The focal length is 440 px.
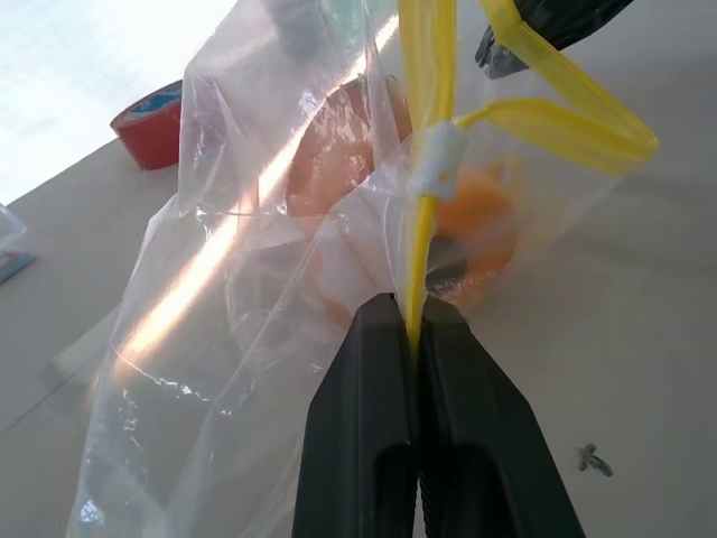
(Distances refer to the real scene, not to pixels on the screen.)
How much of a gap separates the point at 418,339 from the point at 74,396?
0.824 ft

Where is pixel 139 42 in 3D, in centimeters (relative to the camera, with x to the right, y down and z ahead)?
(-34.5, -36.5, 68.0)

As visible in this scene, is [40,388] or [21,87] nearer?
[40,388]

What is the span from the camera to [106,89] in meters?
0.67

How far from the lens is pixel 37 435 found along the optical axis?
0.767 ft

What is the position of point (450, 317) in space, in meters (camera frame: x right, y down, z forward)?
(0.016, 0.008, 0.076)

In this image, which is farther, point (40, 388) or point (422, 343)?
point (40, 388)

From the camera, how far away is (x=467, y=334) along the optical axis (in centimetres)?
7.3

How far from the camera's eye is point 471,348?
0.232 ft

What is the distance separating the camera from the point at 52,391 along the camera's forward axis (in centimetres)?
25.9

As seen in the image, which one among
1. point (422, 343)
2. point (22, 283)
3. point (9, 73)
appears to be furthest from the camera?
point (9, 73)

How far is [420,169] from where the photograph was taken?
0.250 ft

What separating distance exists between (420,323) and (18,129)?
770 millimetres

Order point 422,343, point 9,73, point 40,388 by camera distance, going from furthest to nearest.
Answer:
point 9,73 → point 40,388 → point 422,343

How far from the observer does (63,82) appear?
0.64 metres

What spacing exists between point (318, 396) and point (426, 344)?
0.063 ft

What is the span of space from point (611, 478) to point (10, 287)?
0.46 m

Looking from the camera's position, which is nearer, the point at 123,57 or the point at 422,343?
the point at 422,343

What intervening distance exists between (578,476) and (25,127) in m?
0.79

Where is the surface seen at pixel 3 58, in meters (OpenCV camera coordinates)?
(-0.486, -0.296, 0.593)

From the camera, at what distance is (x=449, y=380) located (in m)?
0.07

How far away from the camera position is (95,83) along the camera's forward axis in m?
0.66
